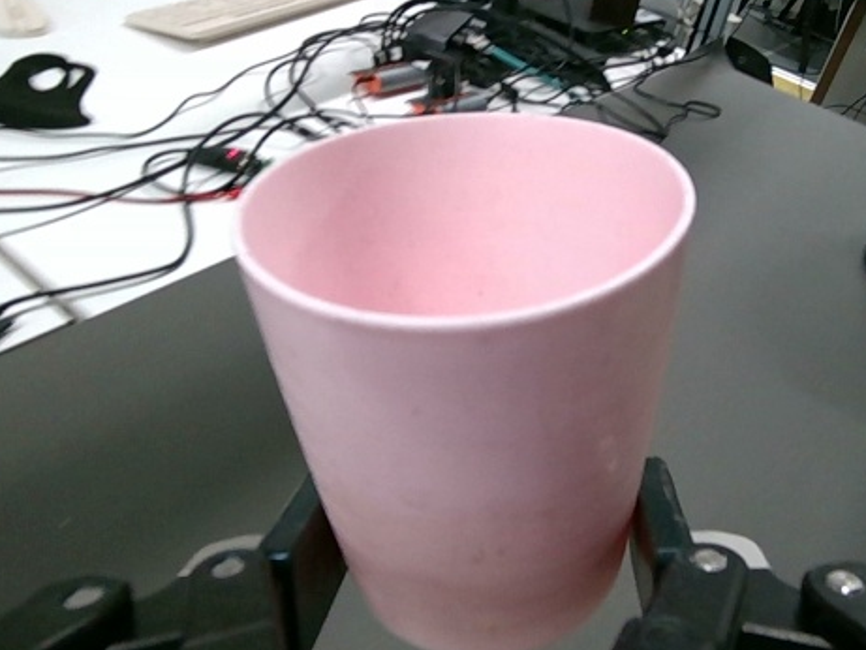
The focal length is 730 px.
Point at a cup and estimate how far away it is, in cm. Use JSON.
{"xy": [463, 278], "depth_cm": 15.3}
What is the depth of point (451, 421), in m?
0.09
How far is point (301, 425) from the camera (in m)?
0.11
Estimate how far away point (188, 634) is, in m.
0.10
